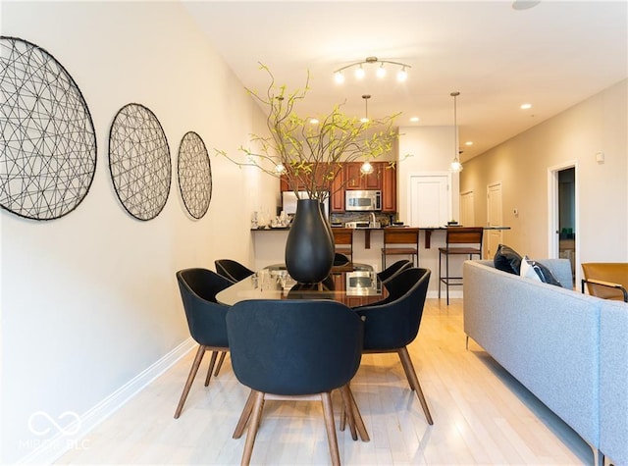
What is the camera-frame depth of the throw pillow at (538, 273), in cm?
223.0
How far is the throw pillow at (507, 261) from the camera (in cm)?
254.5
